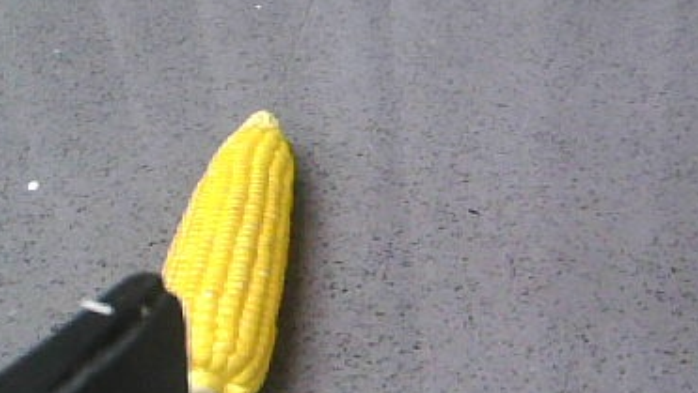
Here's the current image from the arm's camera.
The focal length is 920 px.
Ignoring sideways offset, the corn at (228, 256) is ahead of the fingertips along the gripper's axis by 0.22 m.
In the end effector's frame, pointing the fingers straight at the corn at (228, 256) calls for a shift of 0.10 m to the left and 0.13 m down.
